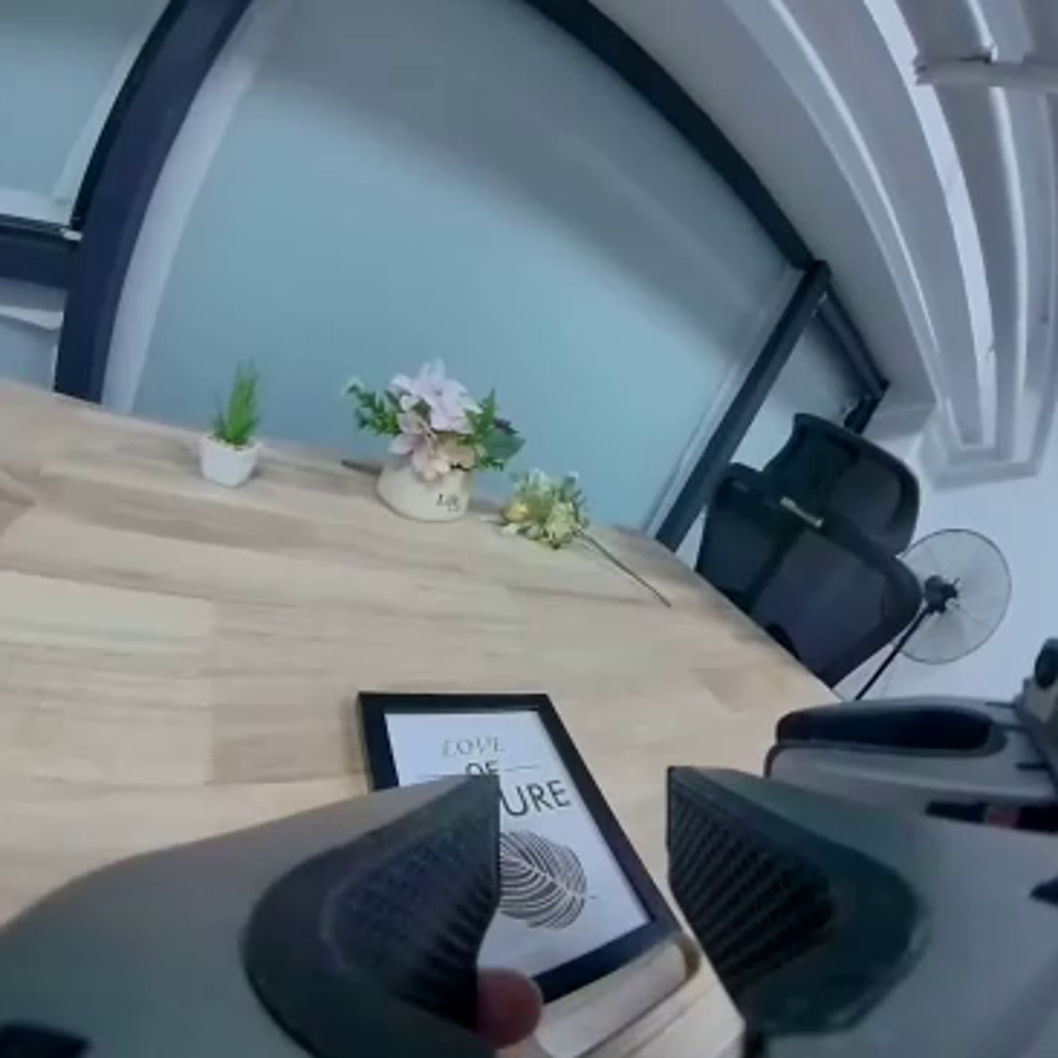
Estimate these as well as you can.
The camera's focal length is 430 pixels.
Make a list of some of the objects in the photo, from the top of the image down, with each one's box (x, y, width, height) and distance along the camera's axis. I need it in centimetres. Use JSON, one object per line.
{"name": "small green potted plant", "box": [347, 361, 176, 159], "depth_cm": 48.1}
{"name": "small green potted plant", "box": [199, 364, 61, 125], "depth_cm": 37.2}
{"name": "black office chair", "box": [766, 413, 153, 142], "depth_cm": 73.3}
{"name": "white flower pot", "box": [199, 434, 61, 55], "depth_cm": 37.4}
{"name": "white flower pot", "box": [376, 460, 95, 63], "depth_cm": 51.7}
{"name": "black office chair", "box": [697, 465, 225, 220], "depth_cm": 75.1}
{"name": "electric fan", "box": [856, 529, 156, 171], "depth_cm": 183.1}
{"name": "black picture frame", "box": [358, 691, 321, 312], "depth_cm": 25.5}

